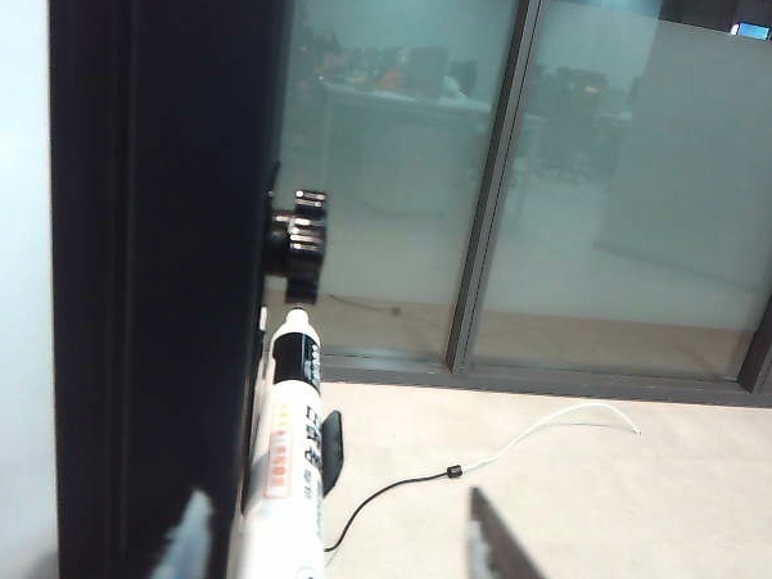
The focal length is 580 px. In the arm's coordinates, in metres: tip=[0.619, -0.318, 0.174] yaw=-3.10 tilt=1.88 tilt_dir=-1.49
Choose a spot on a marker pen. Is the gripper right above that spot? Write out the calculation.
Marker pen: pixel (289, 465)
Going straight down, the gripper lands at: (329, 556)
Offset right in the picture: about -0.010 m
Offset up in the picture: about 0.019 m
Picture right, in the arm's axes = (cos(yaw), sin(yaw)) = (cos(-3.10), sin(-3.10)) = (-0.999, -0.042)
Picture up, in the arm's axes = (-sin(yaw), cos(yaw)) = (0.042, -0.999)
Move = offset right * picture right + offset up * picture up = -0.010 * (-0.999, -0.042) + 0.019 * (0.042, -0.999) = (0.011, -0.019) m
Target = tip + move = (0.619, -0.318) + (0.011, -0.019) = (0.630, -0.337) m
Distance to move = sqrt(0.011^2 + (-0.019)^2) = 0.022 m
Lined up (within 0.02 m)? 0.022 >= 0.02, so no
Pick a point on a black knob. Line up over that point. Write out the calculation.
Black knob: pixel (297, 238)
Going straight down, the gripper lands at: (329, 556)
Offset right in the picture: about -0.014 m
Offset up in the picture: about 0.018 m
Picture right, in the arm's axes = (cos(yaw), sin(yaw)) = (cos(-3.10), sin(-3.10)) = (-0.999, -0.042)
Picture up, in the arm's axes = (-sin(yaw), cos(yaw)) = (0.042, -0.999)
Move = offset right * picture right + offset up * picture up = -0.014 * (-0.999, -0.042) + 0.018 * (0.042, -0.999) = (0.015, -0.017) m
Target = tip + move = (0.619, -0.318) + (0.015, -0.017) = (0.634, -0.335) m
Distance to move = sqrt(0.015^2 + (-0.017)^2) = 0.023 m
Lined up before moving (within 0.02 m)? 0.023 >= 0.02, so no
